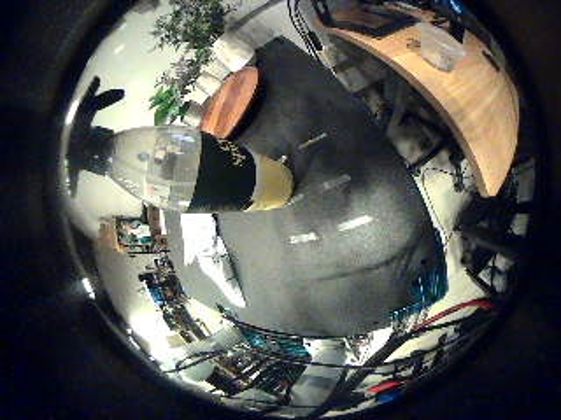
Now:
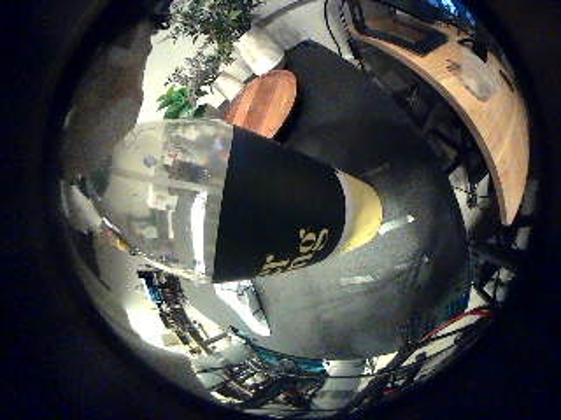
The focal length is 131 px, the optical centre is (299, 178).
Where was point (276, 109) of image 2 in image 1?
[242, 100]
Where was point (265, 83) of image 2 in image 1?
[236, 79]
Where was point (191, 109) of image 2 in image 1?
[178, 106]
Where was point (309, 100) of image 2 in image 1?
[270, 91]
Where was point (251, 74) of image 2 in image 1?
[229, 71]
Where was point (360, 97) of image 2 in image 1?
[309, 83]
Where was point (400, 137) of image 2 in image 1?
[338, 111]
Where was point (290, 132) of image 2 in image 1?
[254, 118]
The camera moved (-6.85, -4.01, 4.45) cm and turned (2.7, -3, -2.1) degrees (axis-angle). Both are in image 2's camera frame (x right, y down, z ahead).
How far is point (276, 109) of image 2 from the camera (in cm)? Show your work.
Match in image 1: (242, 100)
Lens distortion: too large to triangulate
Depth by eye ≈ 23.5 cm
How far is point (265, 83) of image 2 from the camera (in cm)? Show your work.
Match in image 1: (236, 79)
Lens distortion: too large to triangulate
Depth by eye ≈ 28.0 cm
